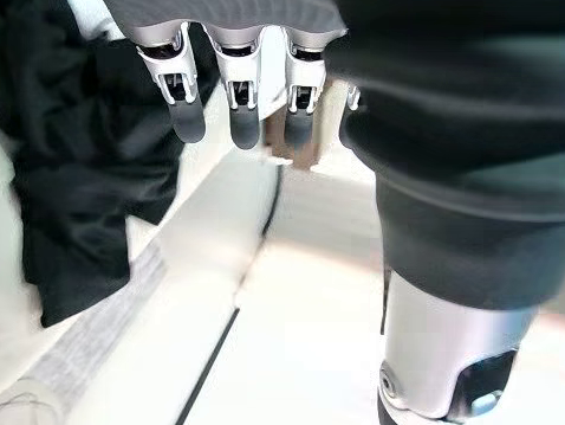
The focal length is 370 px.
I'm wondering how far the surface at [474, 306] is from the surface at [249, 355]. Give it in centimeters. 235.8 cm
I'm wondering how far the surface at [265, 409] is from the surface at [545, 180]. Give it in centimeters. 227.6 cm
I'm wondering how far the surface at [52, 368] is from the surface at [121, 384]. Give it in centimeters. 41.6 cm
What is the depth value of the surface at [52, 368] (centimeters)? 101.1 cm
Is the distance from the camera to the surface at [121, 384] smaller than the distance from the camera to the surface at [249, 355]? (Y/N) Y
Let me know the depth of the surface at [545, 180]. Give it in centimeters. 4.8 cm
